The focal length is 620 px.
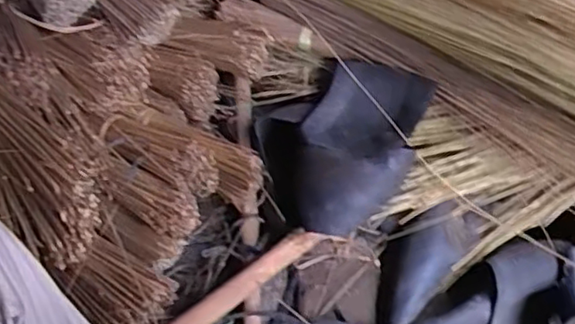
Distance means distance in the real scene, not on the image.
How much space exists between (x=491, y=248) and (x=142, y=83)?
517 millimetres

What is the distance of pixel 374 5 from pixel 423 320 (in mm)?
432

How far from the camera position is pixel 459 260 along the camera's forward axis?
0.806m

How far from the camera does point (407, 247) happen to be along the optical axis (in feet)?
2.648

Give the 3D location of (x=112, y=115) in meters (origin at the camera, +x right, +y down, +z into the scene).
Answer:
(-0.227, -0.062, 0.837)

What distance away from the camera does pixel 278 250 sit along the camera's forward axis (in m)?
0.803

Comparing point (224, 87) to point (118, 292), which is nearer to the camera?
point (118, 292)

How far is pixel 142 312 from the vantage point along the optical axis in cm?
72.7

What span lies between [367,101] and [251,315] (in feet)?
1.095

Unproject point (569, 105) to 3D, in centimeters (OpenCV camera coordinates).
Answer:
(36.1, -7.1, 76.3)

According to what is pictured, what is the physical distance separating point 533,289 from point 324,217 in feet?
0.962

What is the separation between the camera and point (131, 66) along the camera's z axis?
2.765 ft

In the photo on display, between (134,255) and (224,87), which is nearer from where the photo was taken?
(134,255)

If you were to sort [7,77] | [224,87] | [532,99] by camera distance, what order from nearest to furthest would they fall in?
1. [7,77]
2. [532,99]
3. [224,87]

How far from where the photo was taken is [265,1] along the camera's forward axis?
93.3cm

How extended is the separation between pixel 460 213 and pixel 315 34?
33.6 centimetres

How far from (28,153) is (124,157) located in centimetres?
14.0

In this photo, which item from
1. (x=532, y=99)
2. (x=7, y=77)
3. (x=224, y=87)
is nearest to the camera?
(x=7, y=77)

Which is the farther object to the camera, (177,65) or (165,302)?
(177,65)

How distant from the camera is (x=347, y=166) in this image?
0.791 m

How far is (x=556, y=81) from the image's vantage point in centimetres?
76.8

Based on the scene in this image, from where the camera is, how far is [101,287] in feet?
2.361

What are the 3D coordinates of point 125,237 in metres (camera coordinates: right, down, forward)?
(-0.203, 0.095, 0.815)
